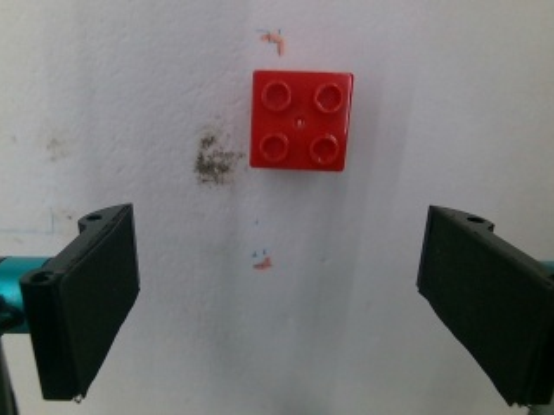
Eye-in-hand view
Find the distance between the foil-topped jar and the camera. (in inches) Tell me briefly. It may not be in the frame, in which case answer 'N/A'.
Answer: N/A
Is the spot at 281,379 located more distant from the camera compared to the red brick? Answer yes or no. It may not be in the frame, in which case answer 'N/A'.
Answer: Yes
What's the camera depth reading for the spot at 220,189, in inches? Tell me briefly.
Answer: I'd estimate 6.5 inches.
